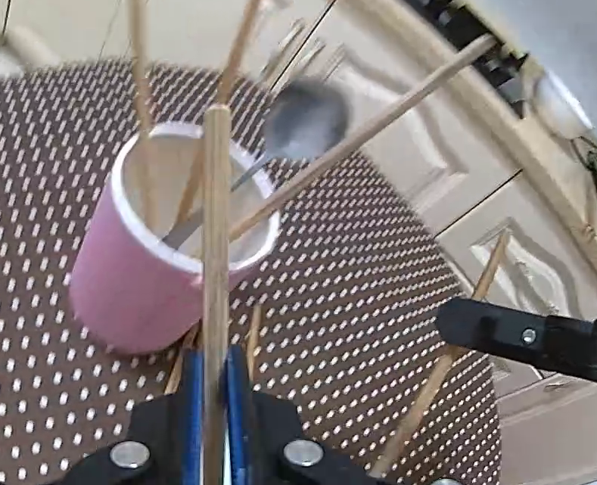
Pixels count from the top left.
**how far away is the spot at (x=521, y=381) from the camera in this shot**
42.1 in

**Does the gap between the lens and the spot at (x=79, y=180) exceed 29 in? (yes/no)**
no

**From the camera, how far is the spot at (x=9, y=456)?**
8.6 in

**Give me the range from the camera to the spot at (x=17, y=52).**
48.2 in

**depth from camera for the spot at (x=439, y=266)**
22.8 in

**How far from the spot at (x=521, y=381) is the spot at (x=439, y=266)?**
27.9 in

